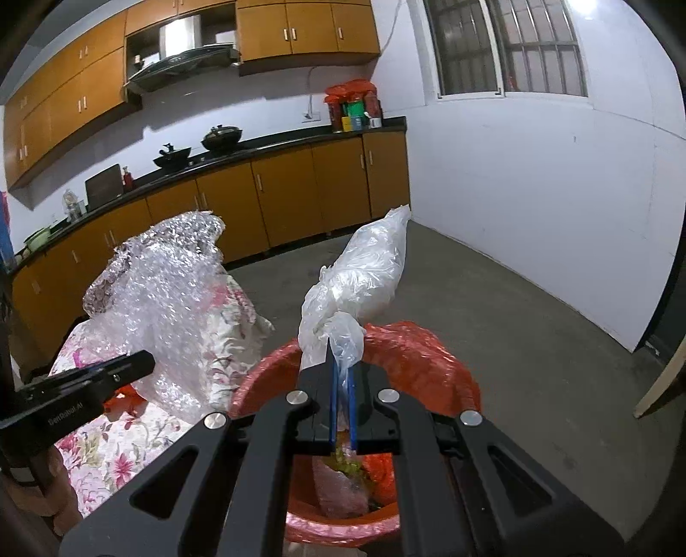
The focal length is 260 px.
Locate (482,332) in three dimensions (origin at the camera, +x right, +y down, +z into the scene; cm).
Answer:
(57.1, 22.2, 95.9)

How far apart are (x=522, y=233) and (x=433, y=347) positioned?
48.61 inches

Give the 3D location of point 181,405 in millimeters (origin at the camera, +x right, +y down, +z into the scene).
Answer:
(-115, 91, 148)

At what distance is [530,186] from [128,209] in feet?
7.775

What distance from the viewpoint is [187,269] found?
0.141m

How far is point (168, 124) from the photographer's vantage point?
5.066ft

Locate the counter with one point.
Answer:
(107,446)

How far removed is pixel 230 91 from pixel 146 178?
1.013 meters

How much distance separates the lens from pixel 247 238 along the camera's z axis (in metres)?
1.724

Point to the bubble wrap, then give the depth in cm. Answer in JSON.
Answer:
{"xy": [167, 300], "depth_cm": 14.1}

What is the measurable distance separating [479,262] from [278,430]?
1594 millimetres

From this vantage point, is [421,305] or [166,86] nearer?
[421,305]

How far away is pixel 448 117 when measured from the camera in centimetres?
133.6

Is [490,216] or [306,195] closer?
[490,216]

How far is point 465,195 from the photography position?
1.471 meters

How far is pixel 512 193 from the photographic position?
113.1 cm

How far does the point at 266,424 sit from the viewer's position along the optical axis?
0.064m

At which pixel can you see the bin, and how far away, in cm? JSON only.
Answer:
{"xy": [429, 356], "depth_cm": 31.0}

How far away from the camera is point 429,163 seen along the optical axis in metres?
1.682

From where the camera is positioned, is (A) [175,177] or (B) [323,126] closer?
(A) [175,177]

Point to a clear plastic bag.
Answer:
(365, 279)
